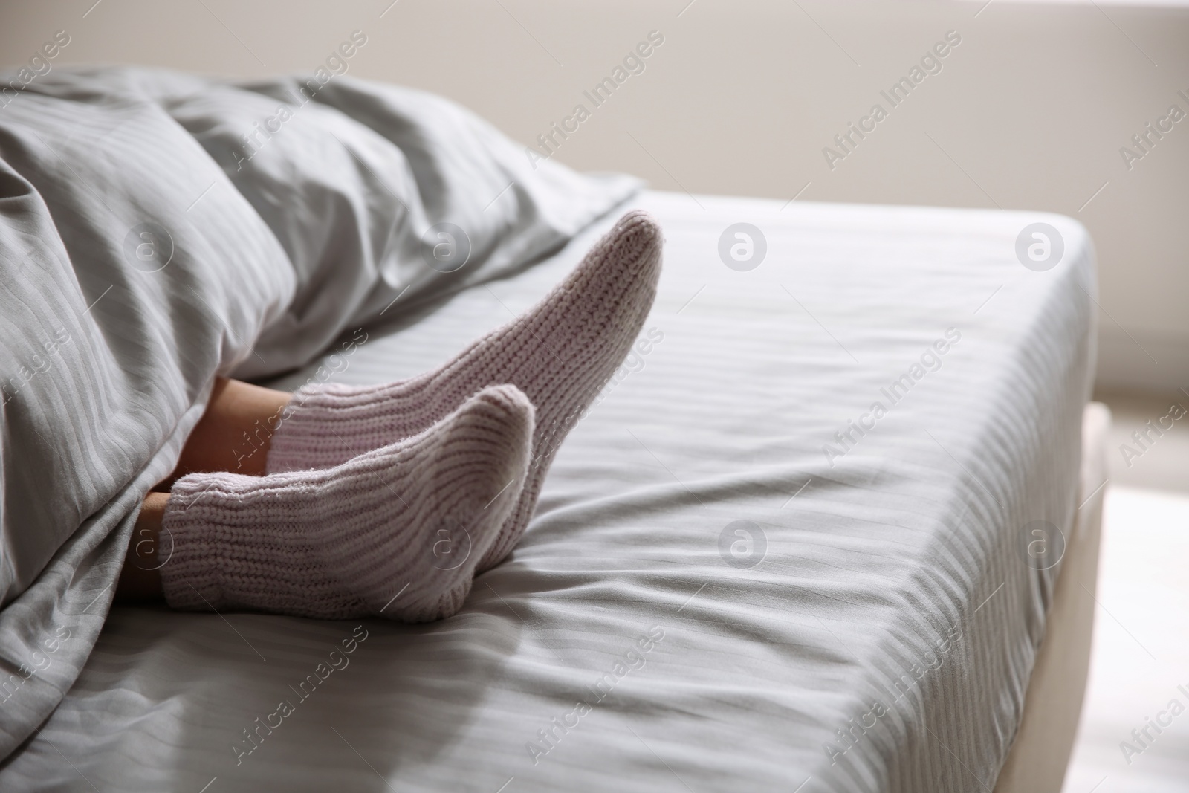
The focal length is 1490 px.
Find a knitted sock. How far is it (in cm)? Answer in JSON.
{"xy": [507, 353], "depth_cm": 88.6}
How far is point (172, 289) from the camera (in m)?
0.964
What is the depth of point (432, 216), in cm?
128.8
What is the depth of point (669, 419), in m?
1.043
